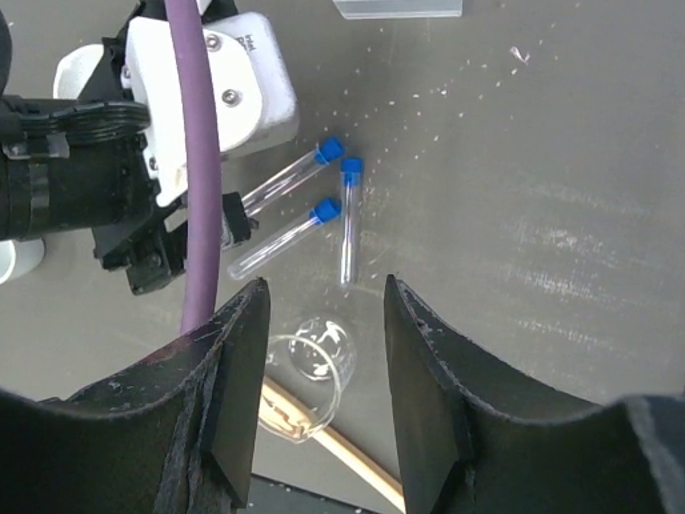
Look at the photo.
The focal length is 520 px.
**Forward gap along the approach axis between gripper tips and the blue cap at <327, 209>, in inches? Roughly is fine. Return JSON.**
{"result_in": 6}

